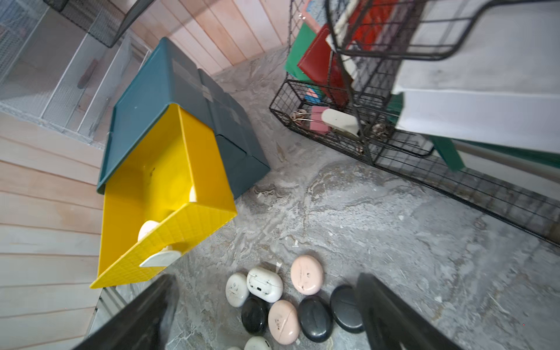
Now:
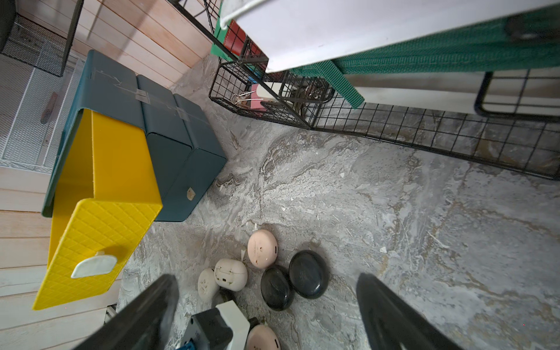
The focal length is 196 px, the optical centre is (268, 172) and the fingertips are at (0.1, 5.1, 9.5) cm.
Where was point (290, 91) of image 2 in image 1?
[361, 125]
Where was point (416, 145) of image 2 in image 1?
[487, 211]
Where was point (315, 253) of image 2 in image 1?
[365, 286]
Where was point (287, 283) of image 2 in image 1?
[328, 314]
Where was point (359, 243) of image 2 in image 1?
[412, 287]
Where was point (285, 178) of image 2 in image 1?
[336, 204]
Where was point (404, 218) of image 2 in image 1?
[465, 275]
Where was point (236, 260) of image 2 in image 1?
[271, 271]
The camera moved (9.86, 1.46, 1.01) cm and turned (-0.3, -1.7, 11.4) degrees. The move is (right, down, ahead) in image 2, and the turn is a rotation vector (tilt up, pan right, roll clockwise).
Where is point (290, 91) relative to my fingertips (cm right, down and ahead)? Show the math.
Match in image 1: (361, 125)
Lens distortion: small
With the camera's turn undone = (361, 125) rotated by (0.3, 1.7, -11.4) degrees = (357, 105)
Shift in x = 357 - 290 = 67 px
Pixels from centre = 357 - 268 = 89 px
Depth = (focal length * move right - pixels from centre * move ahead) / shift = (196 * 9.86 - 89 * 1.01) / 67 = (1932.56 - 89.89) / 67 = 1842.67 / 67 = 27.5 cm
Right of the camera ~ 3.1 cm
Down from the camera ~ -10.6 cm
Offset = (right, down, depth) - fingertips = (3.1, -10.6, 27.5) - (0.1, 5.1, 9.5) = (3.0, -15.7, 18.0) cm
Is that point where the fingertips would close? no
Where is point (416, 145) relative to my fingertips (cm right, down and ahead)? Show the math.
Match in image 1: (487, 211)
Lens distortion: small
With the camera's turn undone = (487, 211) rotated by (0.3, 1.7, -11.4) degrees = (504, 165)
Shift in x = 504 - 416 = 88 px
Pixels from centre = 504 - 268 = 236 px
Depth = (focal length * move right - pixels from centre * move ahead) / shift = (196 * 9.86 - 236 * 1.01) / 88 = (1932.56 - 238.36) / 88 = 1694.2 / 88 = 19.3 cm
Right of the camera ~ 14.7 cm
Down from the camera ~ -2.4 cm
Offset = (right, down, depth) - fingertips = (14.7, -2.4, 19.3) - (0.1, 5.1, 9.5) = (14.6, -7.5, 9.8) cm
Is that point where the fingertips would close? no
